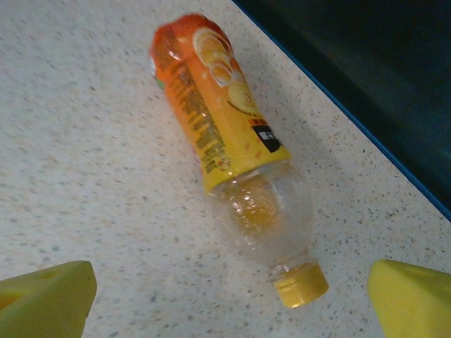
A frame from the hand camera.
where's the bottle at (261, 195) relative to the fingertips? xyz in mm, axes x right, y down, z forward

(18, -21, 65)

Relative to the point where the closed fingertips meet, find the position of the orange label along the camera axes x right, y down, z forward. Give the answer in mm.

(-20, -100, 87)

